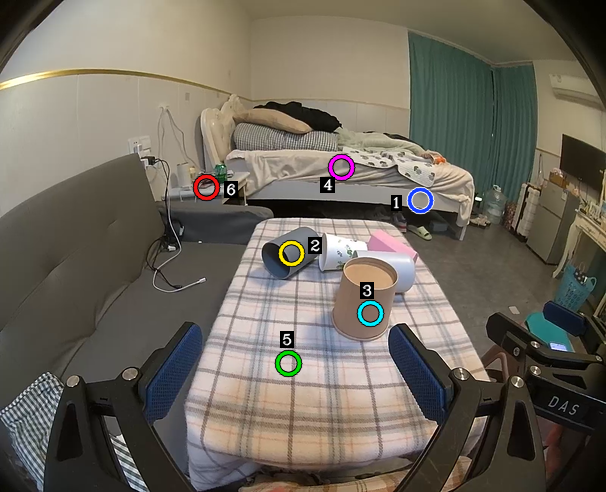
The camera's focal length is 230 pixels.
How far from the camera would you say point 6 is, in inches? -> 45.4
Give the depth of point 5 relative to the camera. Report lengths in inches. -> 10.6
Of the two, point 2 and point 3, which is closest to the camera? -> point 3
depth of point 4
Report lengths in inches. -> 59.0
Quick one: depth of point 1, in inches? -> 59.6
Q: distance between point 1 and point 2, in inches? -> 60.1
